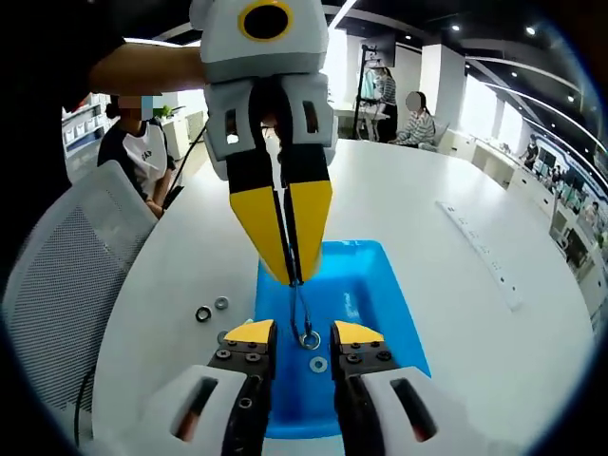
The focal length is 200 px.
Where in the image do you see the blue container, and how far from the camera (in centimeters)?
[380,303], 17.8 centimeters

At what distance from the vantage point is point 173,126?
2.28 m

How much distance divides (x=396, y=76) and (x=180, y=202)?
14.365 feet

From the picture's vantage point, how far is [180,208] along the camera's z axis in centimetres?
33.2

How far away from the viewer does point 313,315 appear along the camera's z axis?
0.19 meters

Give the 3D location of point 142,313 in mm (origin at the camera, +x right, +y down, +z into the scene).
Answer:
(-195, 98, 167)

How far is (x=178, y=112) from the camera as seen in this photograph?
2850 mm

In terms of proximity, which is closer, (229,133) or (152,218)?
(229,133)

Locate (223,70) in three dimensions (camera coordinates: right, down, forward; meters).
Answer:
(-0.049, -0.096, 0.083)

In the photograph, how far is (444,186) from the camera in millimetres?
448

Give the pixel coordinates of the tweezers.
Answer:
(299, 309)

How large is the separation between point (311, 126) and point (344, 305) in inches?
6.71

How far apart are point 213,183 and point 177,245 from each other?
197mm

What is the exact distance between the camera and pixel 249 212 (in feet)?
0.29

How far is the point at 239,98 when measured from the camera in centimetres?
9.6

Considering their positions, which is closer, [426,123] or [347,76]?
[426,123]

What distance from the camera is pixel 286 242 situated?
0.304 feet

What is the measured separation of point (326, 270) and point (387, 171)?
0.39 meters

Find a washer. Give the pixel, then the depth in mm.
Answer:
[310, 339], 167 mm

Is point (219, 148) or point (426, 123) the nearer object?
point (219, 148)
